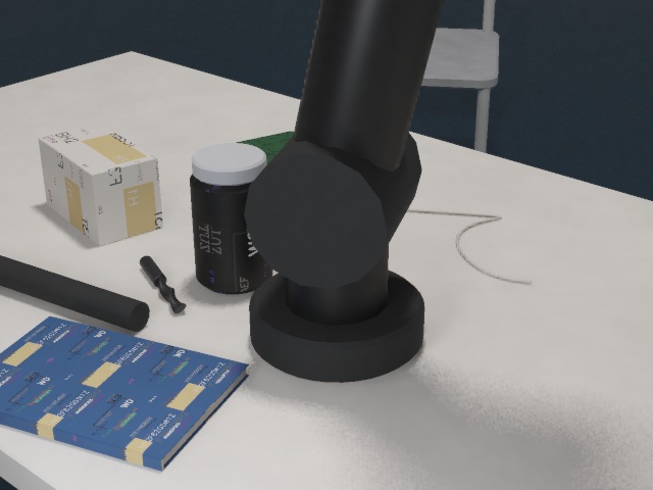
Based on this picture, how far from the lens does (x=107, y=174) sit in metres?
0.99

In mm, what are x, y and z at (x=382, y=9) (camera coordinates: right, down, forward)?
(36, -152, 697)

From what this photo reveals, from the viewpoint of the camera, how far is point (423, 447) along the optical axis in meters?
0.73

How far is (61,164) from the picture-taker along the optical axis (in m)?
1.03

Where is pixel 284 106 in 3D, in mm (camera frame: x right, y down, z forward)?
(-54, -175, 1364)

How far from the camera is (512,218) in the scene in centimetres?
106.2

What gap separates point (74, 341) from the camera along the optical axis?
2.759 ft

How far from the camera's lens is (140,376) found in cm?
79.7

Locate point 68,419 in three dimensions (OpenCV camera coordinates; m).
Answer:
(-0.179, 0.121, 0.749)

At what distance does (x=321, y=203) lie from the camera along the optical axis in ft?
2.46

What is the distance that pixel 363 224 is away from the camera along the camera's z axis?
74.8cm

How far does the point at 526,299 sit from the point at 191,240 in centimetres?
32.1

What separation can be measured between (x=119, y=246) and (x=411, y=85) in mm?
388

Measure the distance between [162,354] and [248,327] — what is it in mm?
85

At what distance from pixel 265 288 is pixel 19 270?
21.9 centimetres

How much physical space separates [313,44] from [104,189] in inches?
12.81

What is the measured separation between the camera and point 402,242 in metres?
1.02

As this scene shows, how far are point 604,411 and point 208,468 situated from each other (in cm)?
28.4
